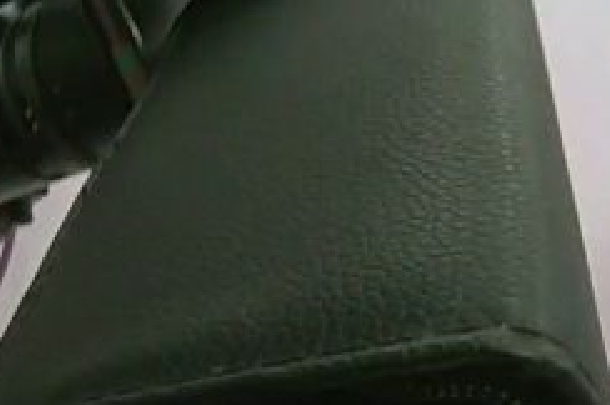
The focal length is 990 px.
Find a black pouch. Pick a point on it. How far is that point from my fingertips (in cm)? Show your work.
Where the fingertips would meet: at (194, 395), depth ≈ 14.9 cm
Black pouch: at (321, 233), depth ≈ 12.7 cm
Forward = object depth − fingertip depth = 12.7 − 14.9 = -2.2 cm
Right of the fingertips ≈ 1.7 cm
Down from the fingertips ≈ -2.4 cm
Total distance = √(forward² + right² + down²) = √((-2.2)² + 1.7² + (-2.4)²) = 3.7 cm
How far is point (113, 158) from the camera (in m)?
0.178
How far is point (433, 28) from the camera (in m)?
0.164
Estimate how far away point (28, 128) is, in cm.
31.1
